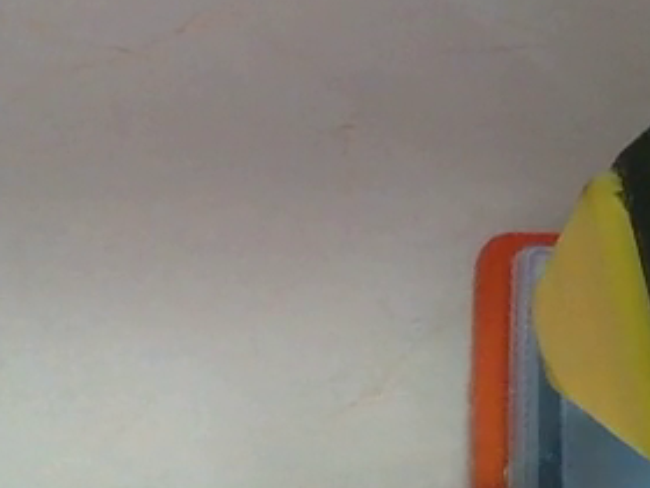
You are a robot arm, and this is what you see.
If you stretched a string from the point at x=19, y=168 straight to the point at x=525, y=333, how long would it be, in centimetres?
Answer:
About 11.2 cm.
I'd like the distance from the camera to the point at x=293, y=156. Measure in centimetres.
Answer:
About 19.9 cm.
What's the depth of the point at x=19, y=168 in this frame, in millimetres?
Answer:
About 196 mm.
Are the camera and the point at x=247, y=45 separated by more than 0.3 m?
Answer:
No.
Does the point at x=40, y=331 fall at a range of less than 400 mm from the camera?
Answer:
Yes.
